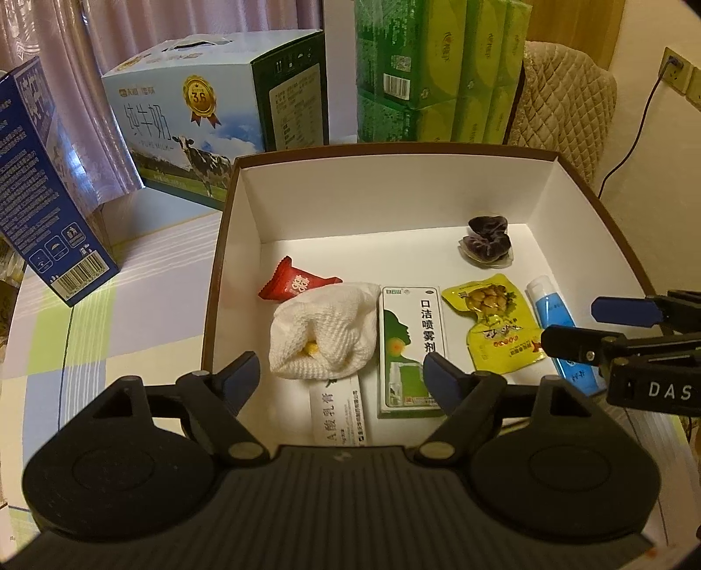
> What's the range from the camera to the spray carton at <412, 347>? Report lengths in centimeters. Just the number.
25.4
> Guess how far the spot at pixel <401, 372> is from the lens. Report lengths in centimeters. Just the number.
24.2
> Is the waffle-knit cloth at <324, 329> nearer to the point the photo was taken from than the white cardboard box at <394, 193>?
Yep.
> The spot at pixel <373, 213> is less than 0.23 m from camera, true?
Nope.
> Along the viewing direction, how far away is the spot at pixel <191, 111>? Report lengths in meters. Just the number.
0.273
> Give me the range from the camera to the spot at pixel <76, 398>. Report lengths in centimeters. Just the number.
24.2
